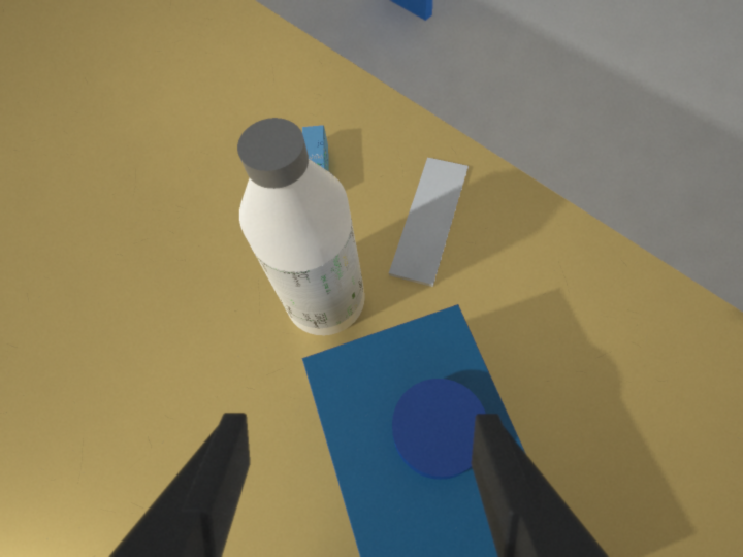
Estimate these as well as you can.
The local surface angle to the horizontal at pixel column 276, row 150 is 0°.
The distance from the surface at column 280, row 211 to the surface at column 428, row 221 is 7.1 inches.
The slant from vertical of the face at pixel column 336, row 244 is 0°.
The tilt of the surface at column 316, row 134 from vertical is 90°.
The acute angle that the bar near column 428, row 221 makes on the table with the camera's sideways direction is 72°.
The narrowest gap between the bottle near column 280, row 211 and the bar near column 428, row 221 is 0.8 inches.
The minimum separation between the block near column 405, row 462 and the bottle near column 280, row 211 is 1.3 inches.
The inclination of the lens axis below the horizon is 64°.
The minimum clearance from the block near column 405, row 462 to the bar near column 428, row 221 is 1.7 inches.
